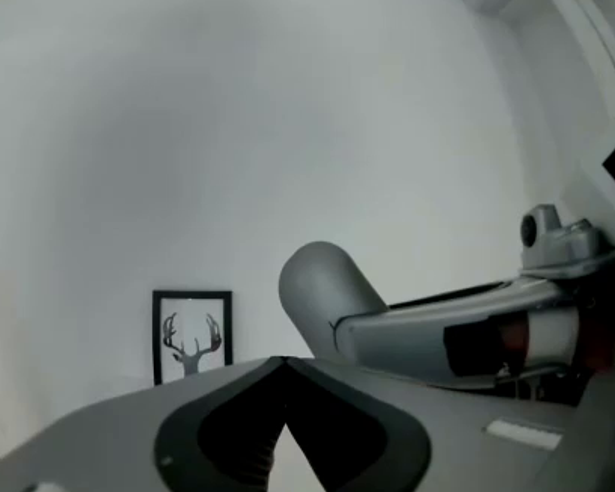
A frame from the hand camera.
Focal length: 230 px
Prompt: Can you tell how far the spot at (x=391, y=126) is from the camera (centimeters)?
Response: It's 46.1 cm away.

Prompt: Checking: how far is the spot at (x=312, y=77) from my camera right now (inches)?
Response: Roughly 17.1 in.

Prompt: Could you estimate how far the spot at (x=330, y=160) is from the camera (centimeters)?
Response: That's 43.7 cm.

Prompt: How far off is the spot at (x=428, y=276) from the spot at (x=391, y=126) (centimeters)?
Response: Just about 33.7 cm.

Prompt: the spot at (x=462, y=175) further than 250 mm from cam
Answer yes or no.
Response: yes

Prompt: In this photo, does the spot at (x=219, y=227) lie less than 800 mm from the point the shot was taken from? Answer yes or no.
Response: yes

